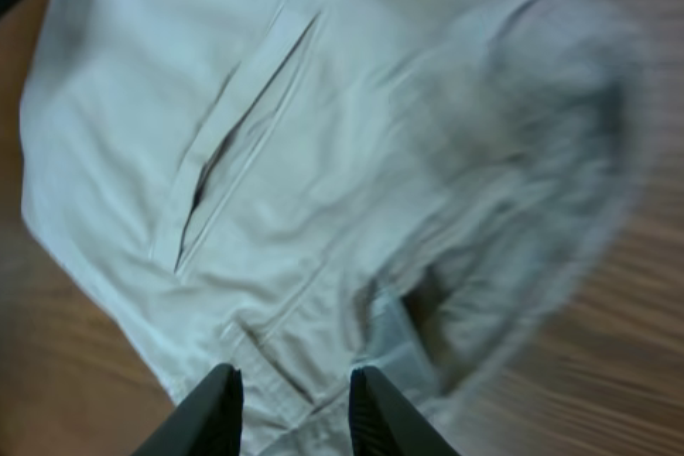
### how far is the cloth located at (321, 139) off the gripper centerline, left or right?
0.014 m right

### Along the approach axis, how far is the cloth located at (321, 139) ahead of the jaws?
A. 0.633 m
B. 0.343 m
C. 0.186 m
C

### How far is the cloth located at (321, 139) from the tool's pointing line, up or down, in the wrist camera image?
0.005 m up

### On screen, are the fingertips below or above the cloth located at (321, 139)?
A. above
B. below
B

